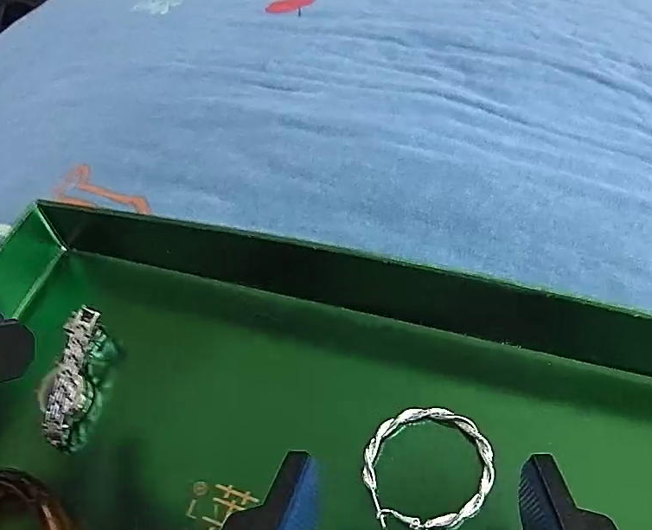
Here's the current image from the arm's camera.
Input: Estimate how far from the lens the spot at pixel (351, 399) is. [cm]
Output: 16.9 cm
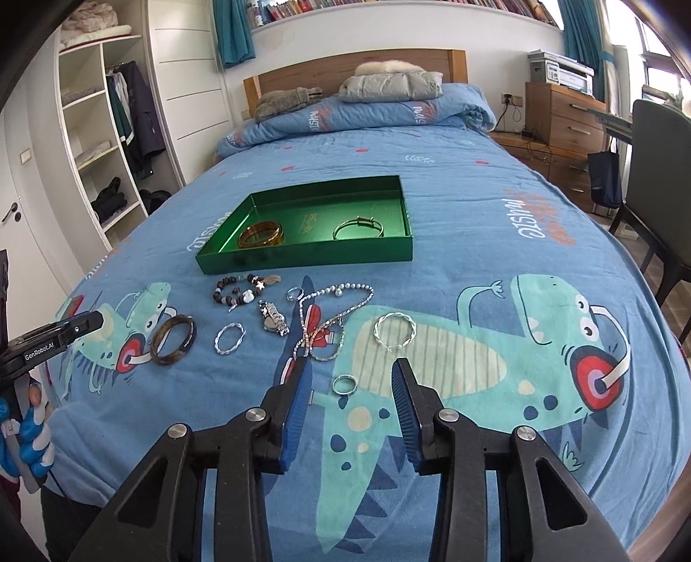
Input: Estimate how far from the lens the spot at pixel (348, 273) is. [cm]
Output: 30.7 cm
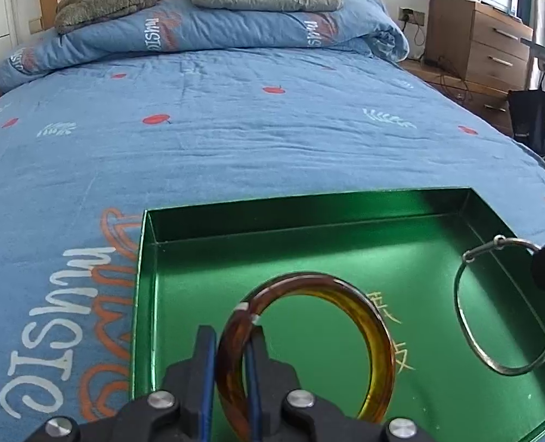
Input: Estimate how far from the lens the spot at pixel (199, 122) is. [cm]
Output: 45.9 cm
